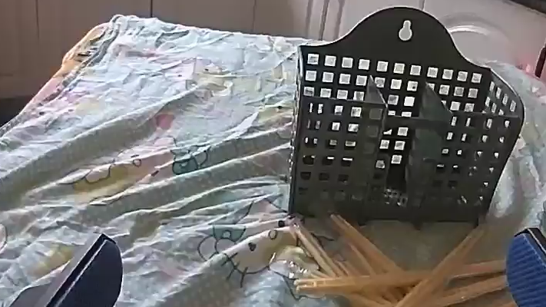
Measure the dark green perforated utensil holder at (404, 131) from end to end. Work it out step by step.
Real size ≈ 17.6 cm
Edges: (401, 220), (416, 9)
Size in pixels = √((416 − 401)² + (220 − 9)²) = 212 px
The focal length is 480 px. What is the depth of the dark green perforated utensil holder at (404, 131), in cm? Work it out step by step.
Depth = focal length × real size / size in pixels = 480 × 17.6 / 212 = 39.8 cm
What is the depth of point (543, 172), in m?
0.492
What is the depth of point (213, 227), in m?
0.341
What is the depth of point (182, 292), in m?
0.264
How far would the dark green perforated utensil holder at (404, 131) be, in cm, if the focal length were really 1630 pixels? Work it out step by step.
Depth = focal length × real size / size in pixels = 1630 × 17.6 / 212 = 135.3 cm
